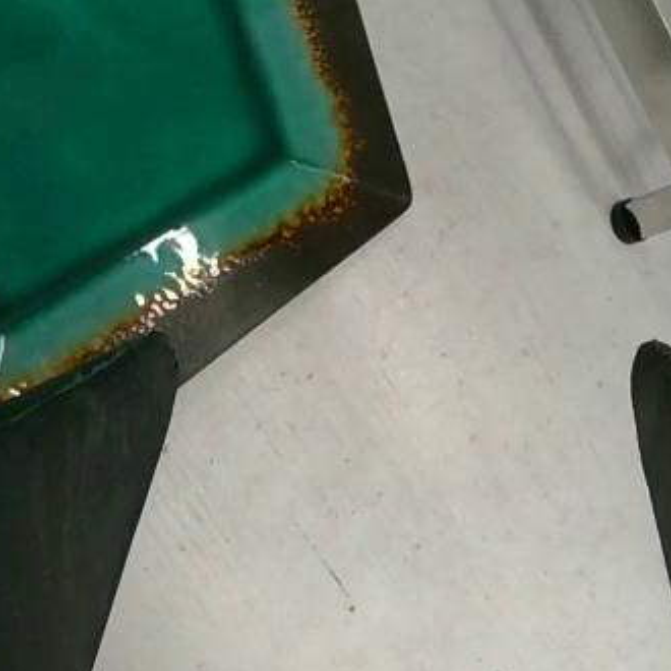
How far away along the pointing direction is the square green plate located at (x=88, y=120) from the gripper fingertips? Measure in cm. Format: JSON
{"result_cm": 10.6}
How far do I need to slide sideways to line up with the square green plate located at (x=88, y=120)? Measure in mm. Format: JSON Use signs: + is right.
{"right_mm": -100}
